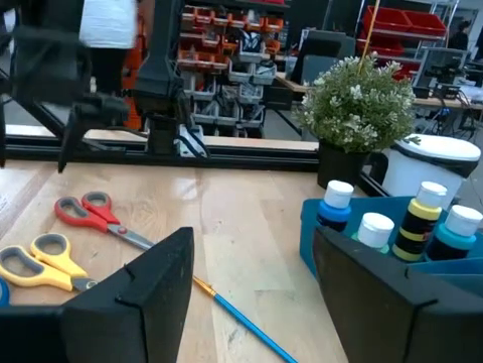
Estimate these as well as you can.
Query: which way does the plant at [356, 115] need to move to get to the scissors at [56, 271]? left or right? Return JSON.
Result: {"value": "left"}
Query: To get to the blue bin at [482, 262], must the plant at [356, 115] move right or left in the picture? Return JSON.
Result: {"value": "right"}
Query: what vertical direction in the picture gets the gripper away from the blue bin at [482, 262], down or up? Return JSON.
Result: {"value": "up"}
